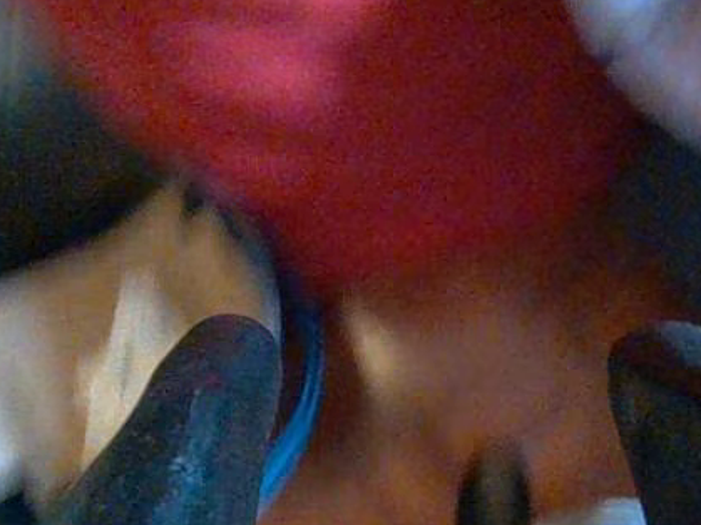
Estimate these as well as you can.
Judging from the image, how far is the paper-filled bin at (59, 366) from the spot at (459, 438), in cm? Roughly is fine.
Around 34 centimeters.

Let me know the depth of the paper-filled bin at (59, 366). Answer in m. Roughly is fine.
Looks like 0.47 meters.

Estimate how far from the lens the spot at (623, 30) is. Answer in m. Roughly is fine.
The camera is 0.28 meters from the spot at (623, 30).

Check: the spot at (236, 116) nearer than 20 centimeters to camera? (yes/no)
No

